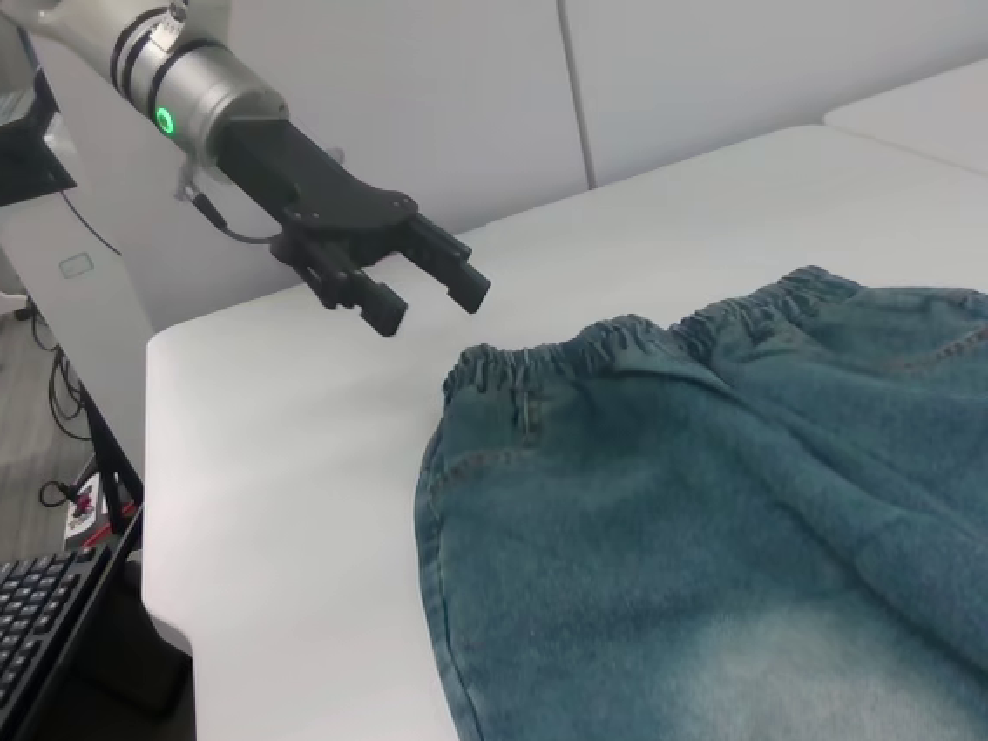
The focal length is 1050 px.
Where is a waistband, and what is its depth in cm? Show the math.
Position in the image: (797, 297)
Edges: (445, 388), (861, 288)
Apparent size = √((861 − 445)² + (388 − 288)²) = 428 px
Physical size ≈ 24.2 cm
Distance from the camera = focal length × physical size ÷ apparent size = 1050 × 24.2 ÷ 428 = 59.4 cm
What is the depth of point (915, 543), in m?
0.402
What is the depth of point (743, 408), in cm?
52.5
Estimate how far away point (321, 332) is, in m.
0.788
